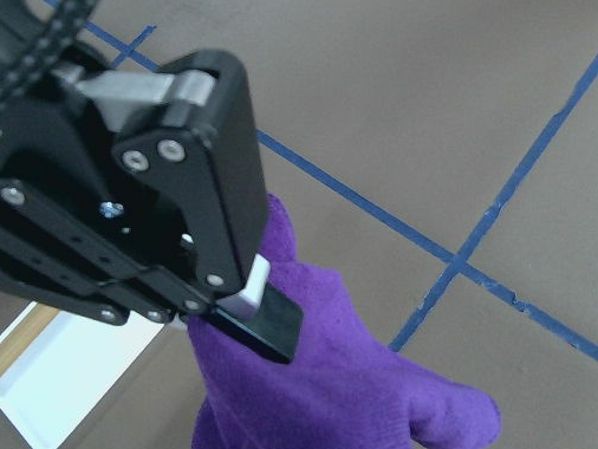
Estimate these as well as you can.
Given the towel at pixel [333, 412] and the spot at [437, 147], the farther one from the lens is the spot at [437, 147].
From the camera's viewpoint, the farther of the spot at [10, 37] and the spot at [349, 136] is the spot at [349, 136].
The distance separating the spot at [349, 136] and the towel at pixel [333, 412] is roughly 14.6 inches.
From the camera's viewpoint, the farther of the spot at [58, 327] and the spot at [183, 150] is the spot at [58, 327].
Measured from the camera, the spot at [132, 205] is 5.8 inches away.
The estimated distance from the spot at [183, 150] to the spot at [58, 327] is 16.0 inches.
